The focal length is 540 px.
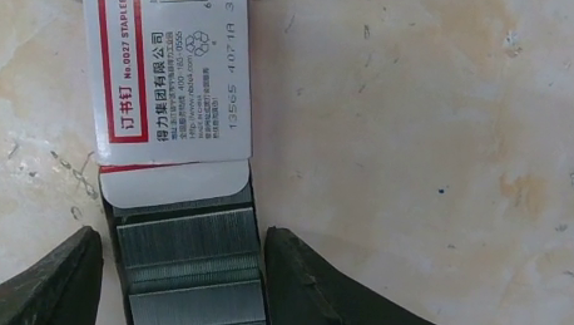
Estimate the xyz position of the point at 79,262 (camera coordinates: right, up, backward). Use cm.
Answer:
(-4.5, -2.2, -11.2)

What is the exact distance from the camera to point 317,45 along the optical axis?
14.3 centimetres

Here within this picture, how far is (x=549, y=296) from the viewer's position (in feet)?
0.55

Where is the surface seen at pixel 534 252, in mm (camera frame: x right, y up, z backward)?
(68, -25, -164)

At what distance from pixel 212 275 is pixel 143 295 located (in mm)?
19

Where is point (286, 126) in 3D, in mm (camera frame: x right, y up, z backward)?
(-1, 10, -146)

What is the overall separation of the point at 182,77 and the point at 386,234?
7.2cm

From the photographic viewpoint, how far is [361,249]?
15.7 cm

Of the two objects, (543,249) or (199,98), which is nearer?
(199,98)

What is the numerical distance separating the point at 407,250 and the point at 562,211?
0.04 metres

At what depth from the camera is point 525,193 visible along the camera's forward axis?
15.9 cm

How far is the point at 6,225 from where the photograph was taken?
0.14 meters

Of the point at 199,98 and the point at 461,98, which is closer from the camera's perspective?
the point at 199,98

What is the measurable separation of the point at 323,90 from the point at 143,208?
0.06 meters

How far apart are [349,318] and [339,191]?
68 millimetres

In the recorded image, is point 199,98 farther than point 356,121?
No

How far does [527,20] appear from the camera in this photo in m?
0.15

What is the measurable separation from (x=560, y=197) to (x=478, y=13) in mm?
56

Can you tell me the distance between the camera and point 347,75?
0.14 meters

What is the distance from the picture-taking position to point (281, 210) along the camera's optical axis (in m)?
0.15

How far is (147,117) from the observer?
12.7 centimetres
